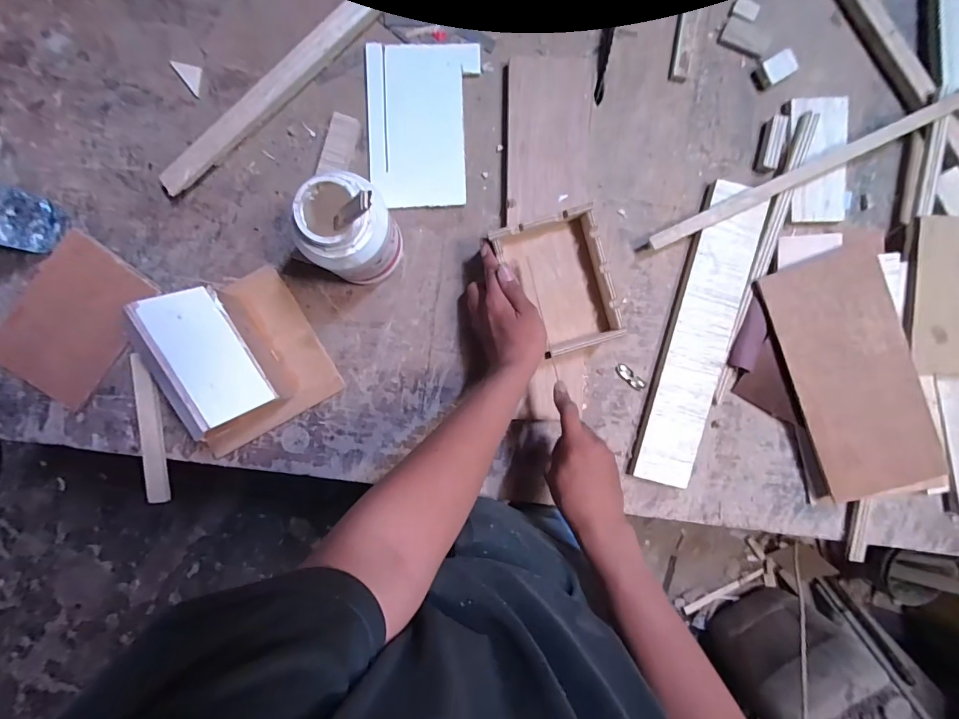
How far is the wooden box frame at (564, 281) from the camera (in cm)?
51.1
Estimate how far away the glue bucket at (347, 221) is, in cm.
46.3
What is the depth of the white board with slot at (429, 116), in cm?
53.5
